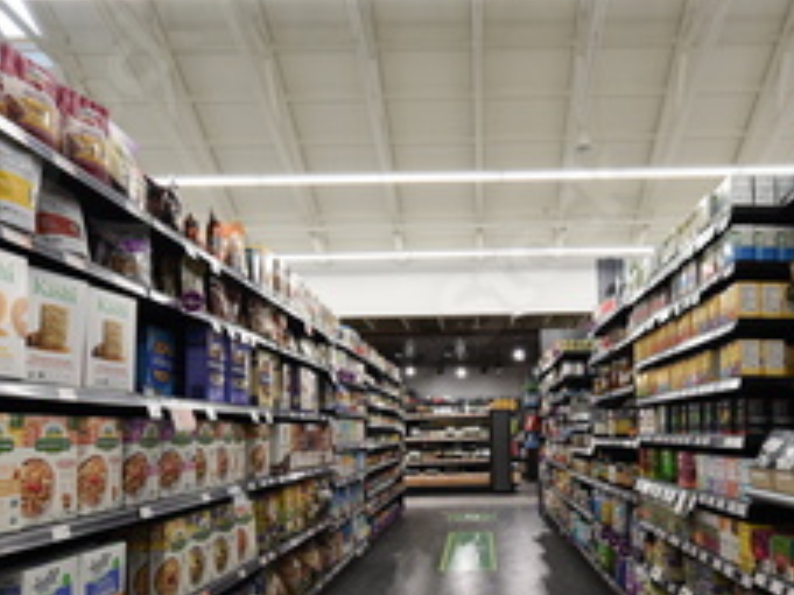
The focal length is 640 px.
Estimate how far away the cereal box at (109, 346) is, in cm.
224.7
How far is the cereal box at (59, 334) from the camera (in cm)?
199.1
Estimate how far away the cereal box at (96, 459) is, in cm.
219.3
